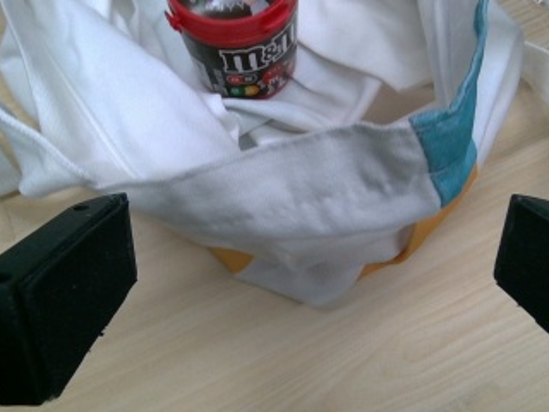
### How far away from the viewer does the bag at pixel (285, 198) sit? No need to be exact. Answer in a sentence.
The camera is separated from the bag at pixel (285, 198) by 13 centimeters.

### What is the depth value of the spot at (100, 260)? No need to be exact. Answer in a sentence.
The spot at (100, 260) has a depth from the camera of 8 centimeters.

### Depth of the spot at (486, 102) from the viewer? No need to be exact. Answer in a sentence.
The spot at (486, 102) has a depth from the camera of 16 centimeters.

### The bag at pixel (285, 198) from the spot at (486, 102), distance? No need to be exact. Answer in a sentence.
Going straight from the bag at pixel (285, 198) to the spot at (486, 102) covers 10 centimeters.

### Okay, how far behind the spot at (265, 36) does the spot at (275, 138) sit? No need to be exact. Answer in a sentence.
Along the optical axis, the spot at (275, 138) lies beyond the spot at (265, 36) by 3 centimeters.

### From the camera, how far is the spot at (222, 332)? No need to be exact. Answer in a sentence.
The estimated depth of the spot at (222, 332) from the camera is 20 centimeters.

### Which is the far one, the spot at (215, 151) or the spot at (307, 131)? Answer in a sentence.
Between the spot at (215, 151) and the spot at (307, 131), the greater distance from the camera belongs to the spot at (307, 131).

